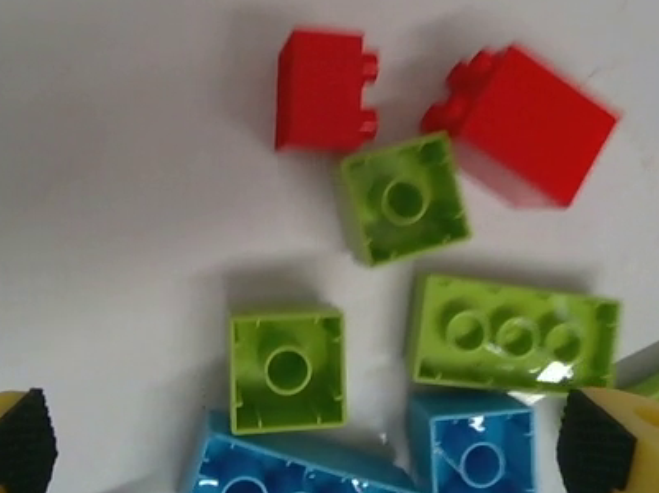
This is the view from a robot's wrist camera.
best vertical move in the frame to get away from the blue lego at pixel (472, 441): up
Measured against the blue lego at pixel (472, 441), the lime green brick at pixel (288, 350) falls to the left in the image.
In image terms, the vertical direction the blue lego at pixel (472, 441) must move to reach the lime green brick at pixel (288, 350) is up.
